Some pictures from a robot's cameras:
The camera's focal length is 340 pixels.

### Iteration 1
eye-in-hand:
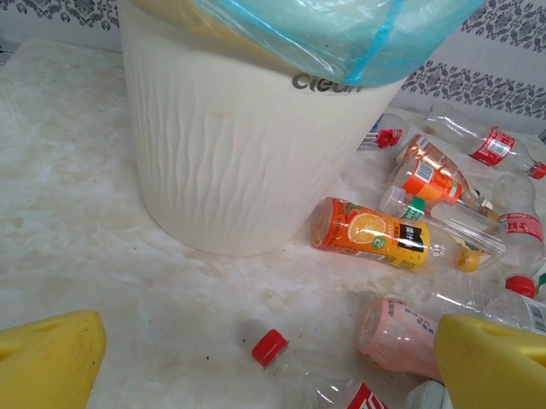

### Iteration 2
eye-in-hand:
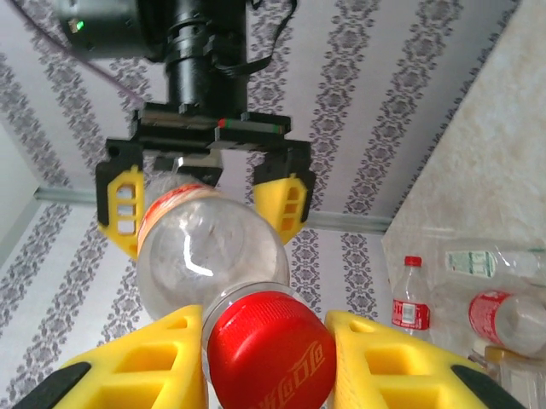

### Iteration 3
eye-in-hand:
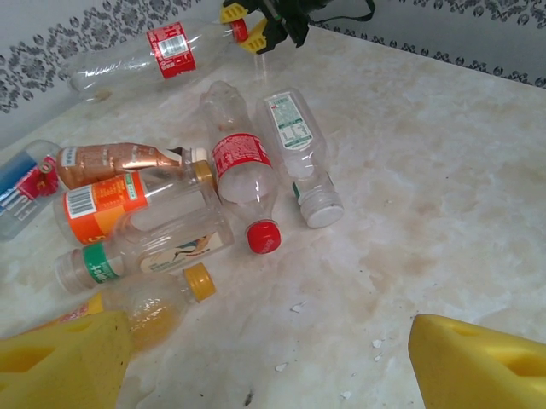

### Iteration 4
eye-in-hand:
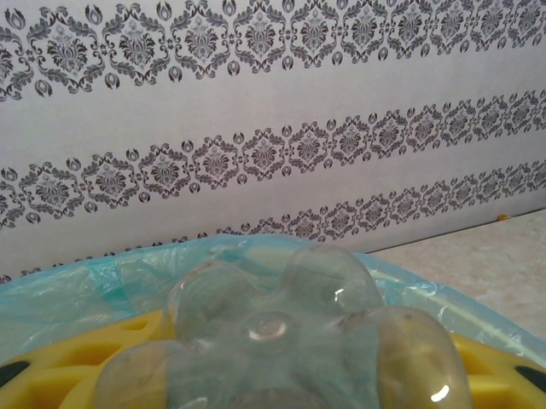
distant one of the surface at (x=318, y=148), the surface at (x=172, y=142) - the surface at (x=318, y=148)
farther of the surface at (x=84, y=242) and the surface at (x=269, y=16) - the surface at (x=84, y=242)
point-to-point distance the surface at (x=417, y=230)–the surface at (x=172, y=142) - 17.6 inches
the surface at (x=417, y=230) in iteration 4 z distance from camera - 23.4 inches
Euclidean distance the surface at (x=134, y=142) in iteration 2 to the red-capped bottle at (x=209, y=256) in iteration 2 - 3.7 inches
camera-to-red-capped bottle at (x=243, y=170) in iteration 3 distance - 13.1 inches
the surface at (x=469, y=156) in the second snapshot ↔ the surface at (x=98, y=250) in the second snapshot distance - 32.4 inches
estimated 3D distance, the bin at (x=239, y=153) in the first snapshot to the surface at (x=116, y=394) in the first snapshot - 8.5 inches
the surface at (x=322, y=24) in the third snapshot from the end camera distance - 21.9 inches
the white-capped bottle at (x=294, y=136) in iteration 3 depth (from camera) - 13.8 inches
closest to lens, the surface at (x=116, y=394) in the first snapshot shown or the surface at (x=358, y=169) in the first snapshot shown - the surface at (x=116, y=394) in the first snapshot shown
